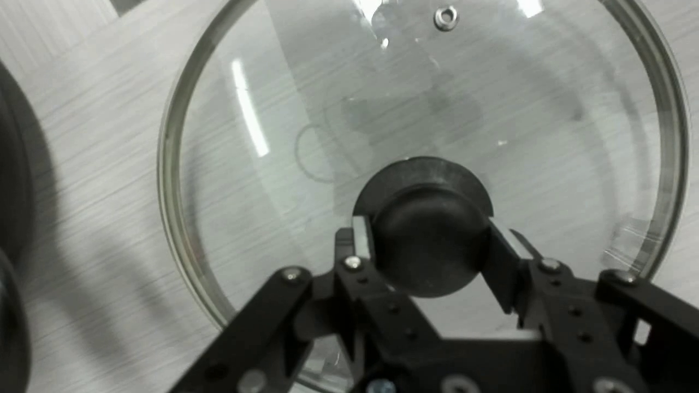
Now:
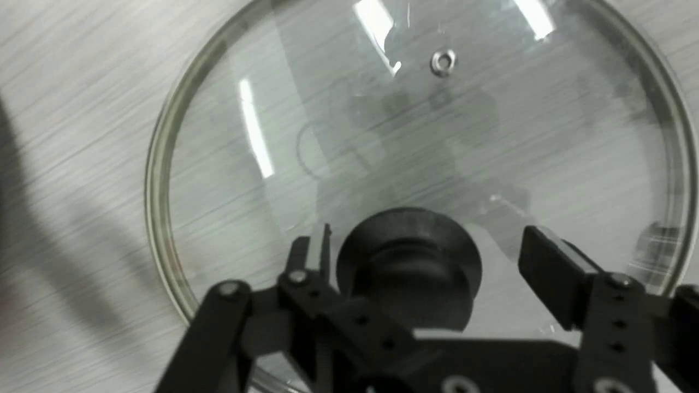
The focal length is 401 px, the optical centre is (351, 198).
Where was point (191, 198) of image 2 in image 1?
[203, 235]
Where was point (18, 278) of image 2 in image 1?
[35, 310]
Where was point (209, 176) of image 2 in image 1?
[220, 216]
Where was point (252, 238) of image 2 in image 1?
[254, 271]
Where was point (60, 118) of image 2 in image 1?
[98, 166]
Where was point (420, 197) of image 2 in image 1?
hidden
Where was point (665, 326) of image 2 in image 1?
on the gripper
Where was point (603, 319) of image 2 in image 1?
on the gripper
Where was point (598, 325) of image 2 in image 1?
on the gripper
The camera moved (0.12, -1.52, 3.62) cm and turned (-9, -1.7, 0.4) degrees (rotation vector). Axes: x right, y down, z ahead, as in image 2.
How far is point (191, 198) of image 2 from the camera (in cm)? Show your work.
In image 1: (203, 235)
Lens distortion: small
With the camera's turn undone = (203, 235) rotated by (9, 1.7, -0.4) degrees = (217, 173)
Disparity in x = 217 - 191 = 26 px
Pixels from centre = 217 - 351 = -134 px
Depth = (focal length × move right - pixels from centre × move ahead) / disparity = (401 × 0.12 - (-134) × 3.62) / 26 = (48.12 - (-485.08)) / 26 = 533.2 / 26 = 20.5 cm
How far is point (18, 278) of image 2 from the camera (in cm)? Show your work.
In image 1: (35, 310)
Lens distortion: small
With the camera's turn undone = (35, 310) rotated by (9, 1.7, -0.4) degrees = (64, 245)
Disparity in x = 64 - 18 = 46 px
Pixels from centre = 64 - 351 = -287 px
Depth = (focal length × move right - pixels from centre × move ahead) / disparity = (401 × 0.12 - (-287) × 3.62) / 46 = (48.12 - (-1038.94)) / 46 = 1087.06 / 46 = 23.6 cm
